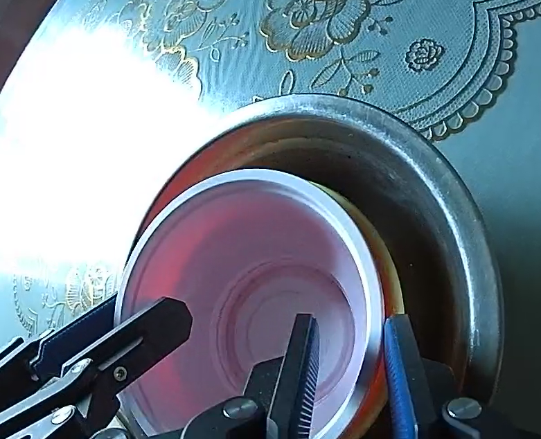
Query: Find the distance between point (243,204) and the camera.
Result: about 16.2cm
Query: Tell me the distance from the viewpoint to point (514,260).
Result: about 15.2cm
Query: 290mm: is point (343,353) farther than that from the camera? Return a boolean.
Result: false
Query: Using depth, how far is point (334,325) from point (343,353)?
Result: about 1.3cm
